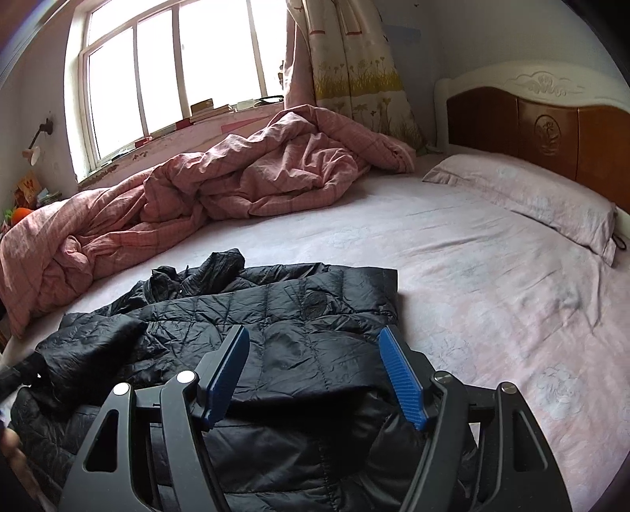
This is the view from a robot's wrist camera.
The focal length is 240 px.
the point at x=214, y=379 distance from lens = 2.9 inches.
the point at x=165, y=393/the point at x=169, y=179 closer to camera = The point at x=165, y=393.
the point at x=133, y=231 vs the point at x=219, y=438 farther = The point at x=133, y=231.
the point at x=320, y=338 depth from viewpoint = 7.0 inches.
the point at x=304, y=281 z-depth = 11.8 inches.
